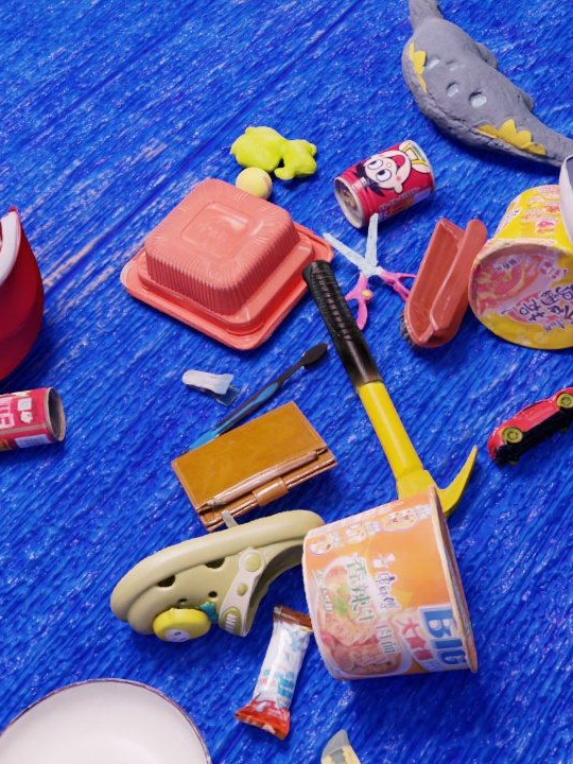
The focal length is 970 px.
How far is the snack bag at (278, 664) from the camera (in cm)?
80.3
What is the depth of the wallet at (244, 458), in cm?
88.3
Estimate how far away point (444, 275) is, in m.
0.94
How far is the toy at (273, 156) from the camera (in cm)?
111.5
